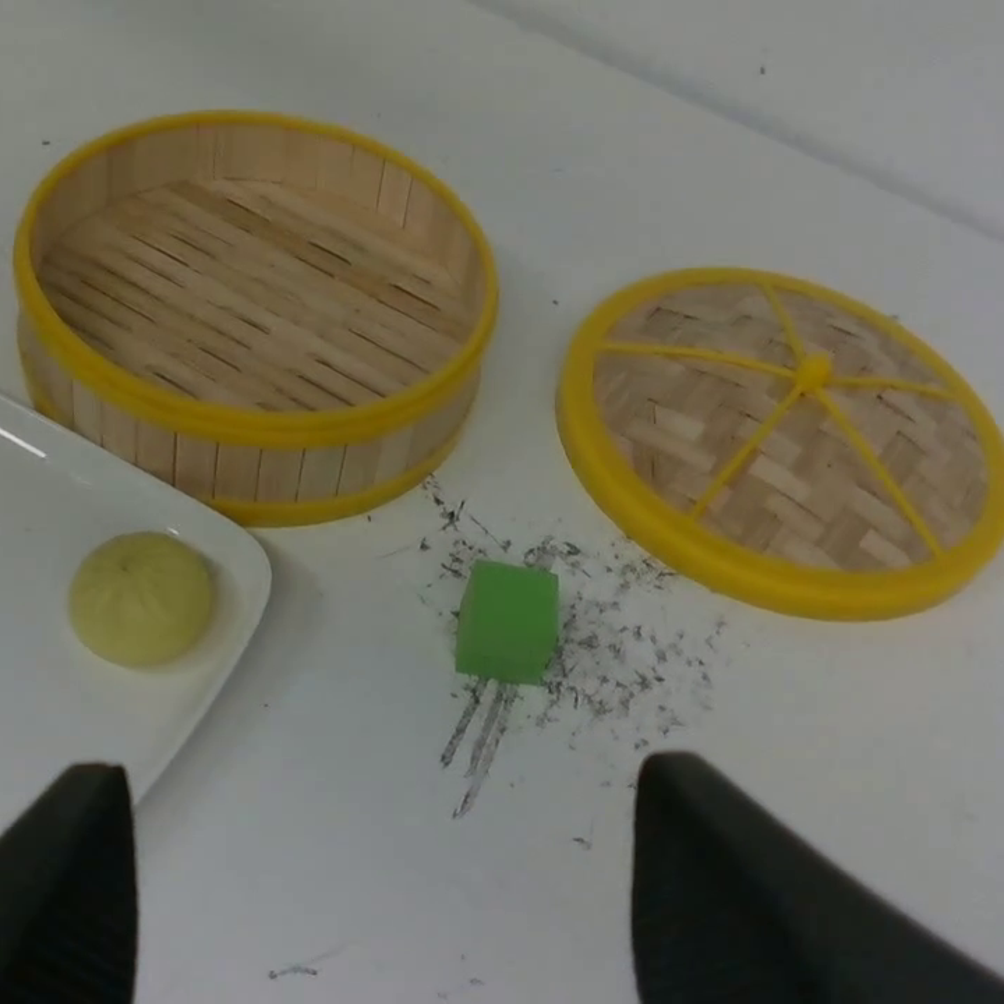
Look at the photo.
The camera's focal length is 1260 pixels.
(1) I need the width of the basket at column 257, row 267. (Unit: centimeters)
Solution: Roughly 22.4 cm.
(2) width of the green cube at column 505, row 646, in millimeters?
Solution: Roughly 39 mm.
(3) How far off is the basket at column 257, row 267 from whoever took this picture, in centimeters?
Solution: Roughly 63.1 cm.
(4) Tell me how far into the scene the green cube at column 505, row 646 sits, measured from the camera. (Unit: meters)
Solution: Roughly 0.504 m.
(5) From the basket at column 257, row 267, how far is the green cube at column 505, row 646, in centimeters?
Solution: Roughly 24.2 cm.
